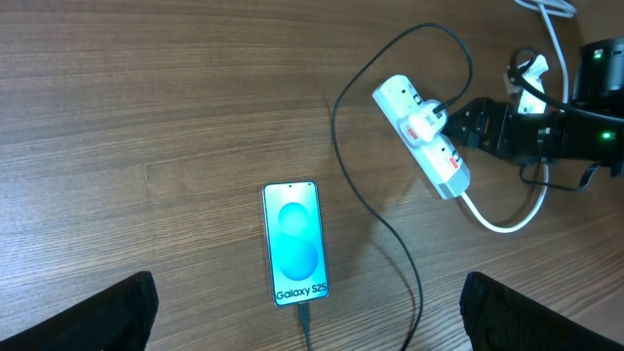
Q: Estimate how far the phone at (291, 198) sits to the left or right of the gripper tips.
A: Left 27 mm.
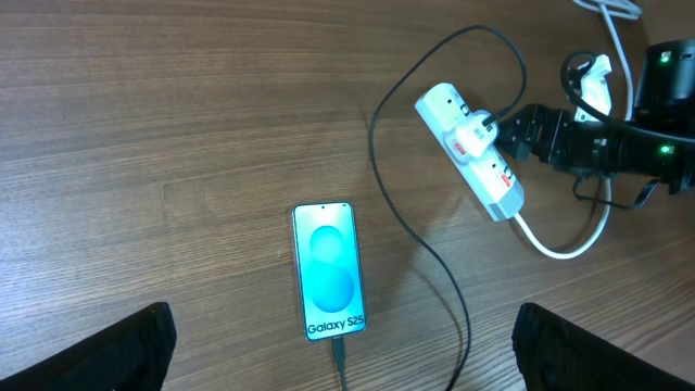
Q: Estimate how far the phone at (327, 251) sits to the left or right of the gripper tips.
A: Left 23 mm.
